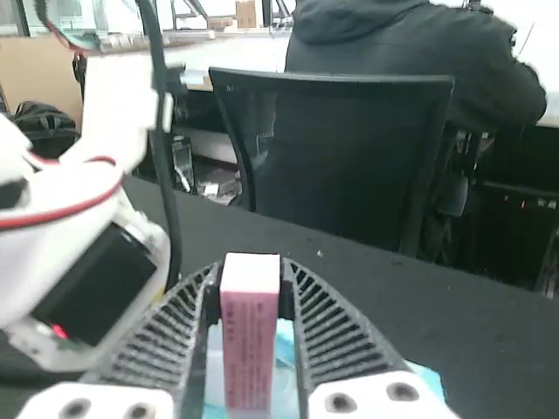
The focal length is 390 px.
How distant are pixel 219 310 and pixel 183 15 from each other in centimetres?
301.7

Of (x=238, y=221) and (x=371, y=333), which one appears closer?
(x=371, y=333)

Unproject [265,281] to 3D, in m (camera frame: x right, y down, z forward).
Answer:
(-0.007, 0.021, 0.118)

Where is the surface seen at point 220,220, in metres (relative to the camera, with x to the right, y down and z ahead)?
(-0.092, 0.015, 0.542)

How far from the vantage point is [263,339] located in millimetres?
127

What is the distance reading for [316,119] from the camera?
0.703m

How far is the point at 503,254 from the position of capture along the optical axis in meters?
1.471

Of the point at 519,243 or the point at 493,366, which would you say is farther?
the point at 519,243

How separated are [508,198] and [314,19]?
1.003 m

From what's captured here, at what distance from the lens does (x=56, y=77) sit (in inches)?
82.67

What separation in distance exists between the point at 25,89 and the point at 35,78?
7.9cm

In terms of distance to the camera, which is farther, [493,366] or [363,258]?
[363,258]

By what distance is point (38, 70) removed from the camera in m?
2.028

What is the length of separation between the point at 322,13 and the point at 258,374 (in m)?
0.786

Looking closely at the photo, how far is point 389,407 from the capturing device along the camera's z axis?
0.072 metres

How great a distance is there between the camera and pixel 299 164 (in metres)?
0.773

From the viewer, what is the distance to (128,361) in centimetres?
8.3

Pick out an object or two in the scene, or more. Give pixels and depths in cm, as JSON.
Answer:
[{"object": "pink eraser", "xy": [248, 349], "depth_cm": 12.9}]
